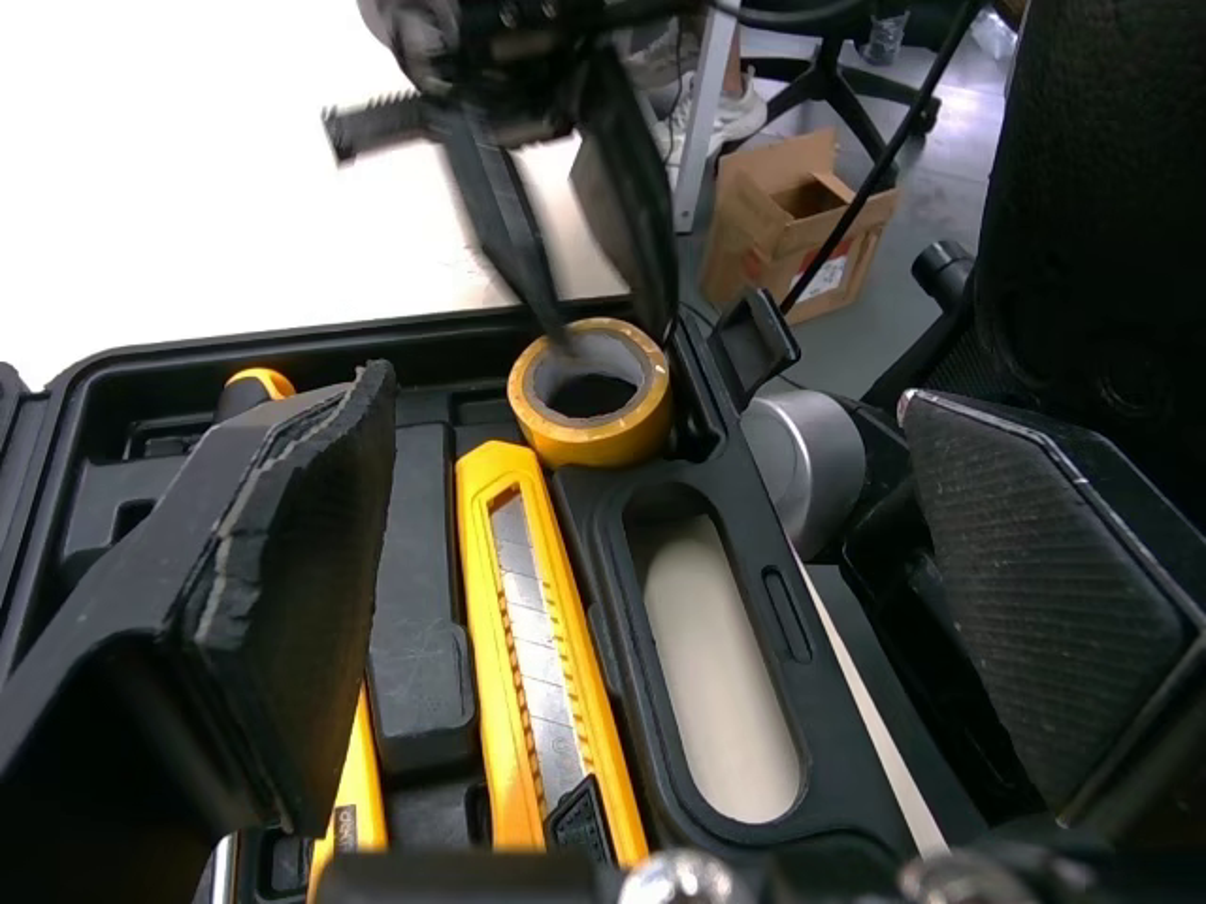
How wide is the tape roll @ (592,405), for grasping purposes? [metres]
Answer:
0.047 metres.
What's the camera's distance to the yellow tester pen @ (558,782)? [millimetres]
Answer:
169 millimetres.
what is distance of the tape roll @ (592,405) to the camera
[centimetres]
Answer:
23.6 centimetres.
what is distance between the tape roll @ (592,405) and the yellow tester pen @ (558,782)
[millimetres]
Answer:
113 millimetres.
